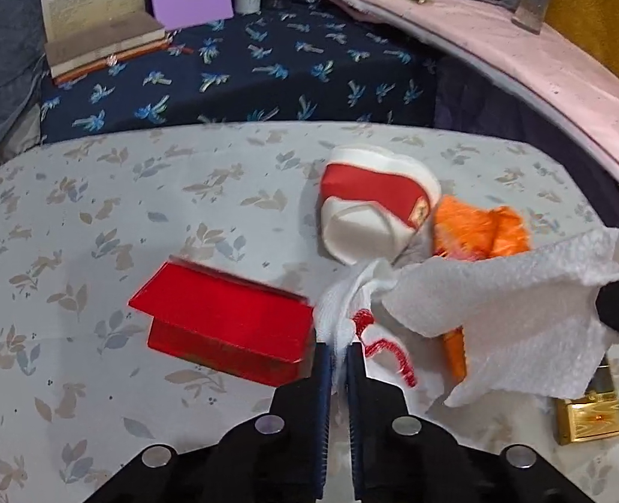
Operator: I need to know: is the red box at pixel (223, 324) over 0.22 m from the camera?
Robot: no
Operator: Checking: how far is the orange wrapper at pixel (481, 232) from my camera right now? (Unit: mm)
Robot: Its depth is about 257 mm.
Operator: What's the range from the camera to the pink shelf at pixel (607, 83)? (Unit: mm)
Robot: 629 mm or so.
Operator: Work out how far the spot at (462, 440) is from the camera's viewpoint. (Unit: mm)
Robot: About 174 mm.
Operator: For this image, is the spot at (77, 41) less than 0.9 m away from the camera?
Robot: yes
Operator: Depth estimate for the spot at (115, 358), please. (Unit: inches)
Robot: 7.5 in from the camera.
